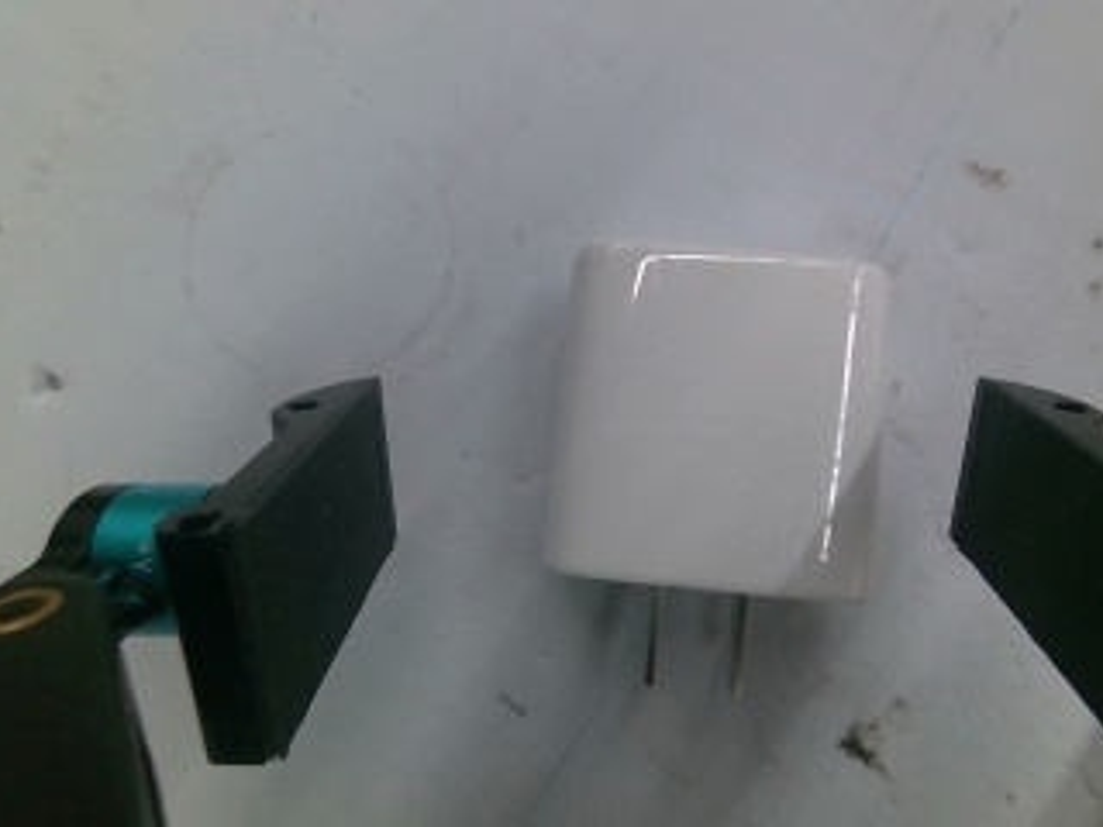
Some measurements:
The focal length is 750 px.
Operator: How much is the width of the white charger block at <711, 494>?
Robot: 44 mm
